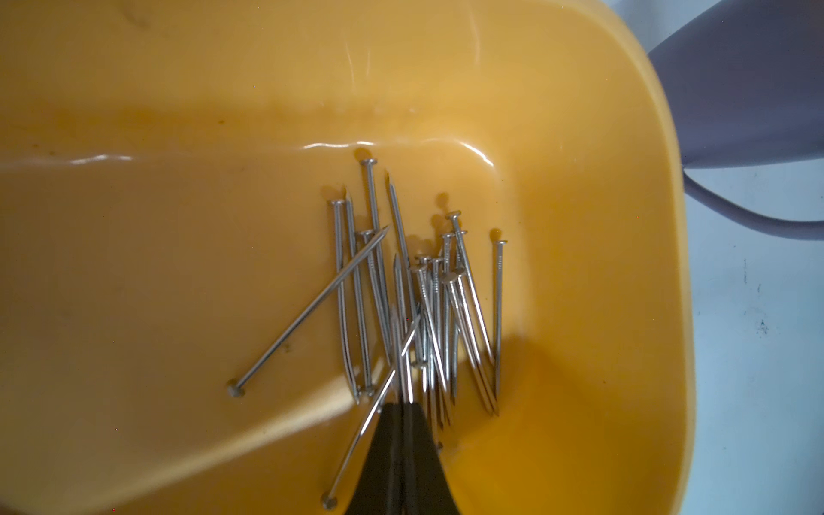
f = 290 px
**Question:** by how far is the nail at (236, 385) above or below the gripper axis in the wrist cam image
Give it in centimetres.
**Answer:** up: 0.6 centimeters

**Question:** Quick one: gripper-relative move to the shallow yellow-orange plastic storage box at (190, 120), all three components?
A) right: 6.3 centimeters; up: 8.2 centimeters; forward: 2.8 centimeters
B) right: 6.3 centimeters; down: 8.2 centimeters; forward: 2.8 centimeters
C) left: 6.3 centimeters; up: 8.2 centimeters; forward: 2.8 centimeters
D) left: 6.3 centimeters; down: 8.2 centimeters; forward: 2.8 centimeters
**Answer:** C

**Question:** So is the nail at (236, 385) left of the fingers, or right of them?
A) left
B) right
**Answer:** A

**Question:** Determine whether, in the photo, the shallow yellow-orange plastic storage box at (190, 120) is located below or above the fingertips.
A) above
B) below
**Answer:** A

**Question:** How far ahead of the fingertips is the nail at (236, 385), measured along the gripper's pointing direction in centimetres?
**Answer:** 0.6 centimeters

